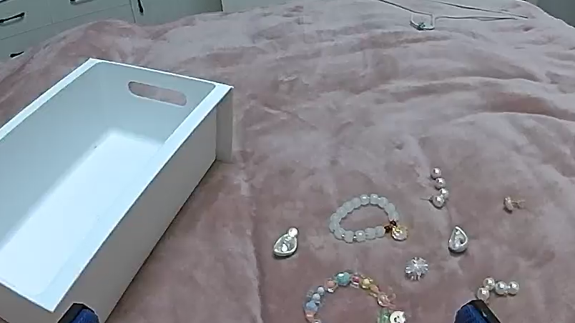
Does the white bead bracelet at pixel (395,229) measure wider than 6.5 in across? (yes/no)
no
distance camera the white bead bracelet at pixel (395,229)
approx. 16.1 in
